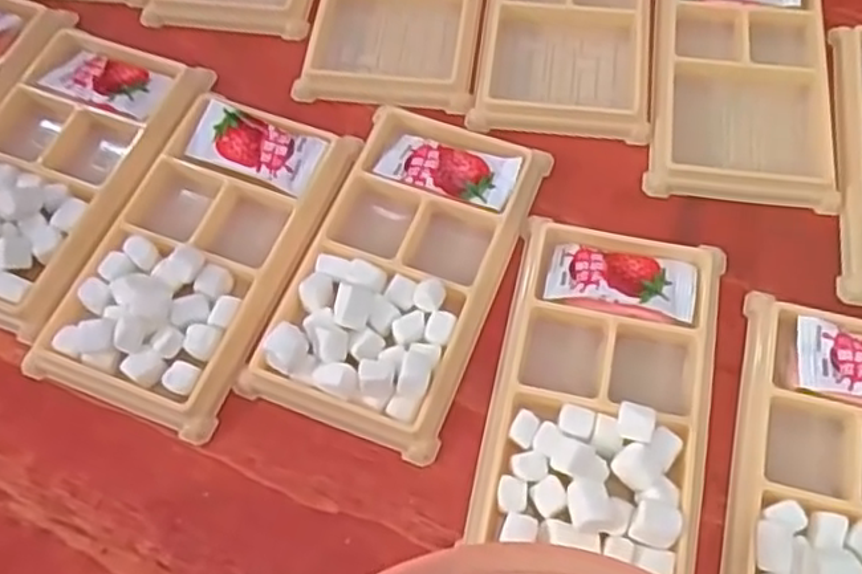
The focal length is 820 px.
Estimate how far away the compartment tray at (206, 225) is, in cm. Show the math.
Edges: (266, 113), (116, 407)
Real size ≈ 13.1 cm
Size in the image = √((266 − 116)² + (407 − 113)²) = 330 px
Distance from the camera = focal length × real size ÷ size in the image = 820 × 13.1 ÷ 330 = 32.6 cm
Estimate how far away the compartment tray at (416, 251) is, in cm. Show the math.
Edges: (453, 125), (331, 426)
Real size ≈ 12.8 cm
Size in the image = √((453 − 331)² + (426 − 125)²) = 325 px
Distance from the camera = focal length × real size ÷ size in the image = 820 × 12.8 ÷ 325 = 32.3 cm
